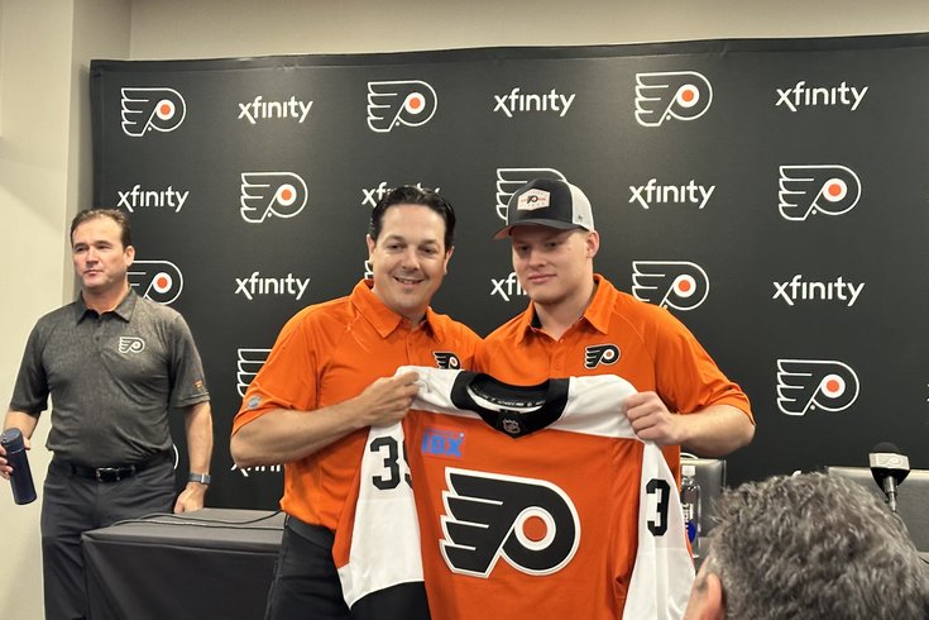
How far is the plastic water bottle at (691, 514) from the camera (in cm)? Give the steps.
Edge pixels: (691, 464), (691, 553)
Actual span across the view ~ 32.2 cm
Span in pixels = 553 - 464 = 89 px
Focal length ~ 1000 px
Depth = focal length * actual span / span in pixels = 1000 * 32.2 / 89 = 361.8 cm
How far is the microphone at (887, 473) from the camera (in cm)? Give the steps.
Edge pixels: (868, 454), (896, 506)
Actual span across the view ~ 18.4 cm
Span in pixels = sqrt((896 - 868)**2 + (506 - 454)**2) = 59 px
Depth = focal length * actual span / span in pixels = 1000 * 18.4 / 59 = 311.9 cm
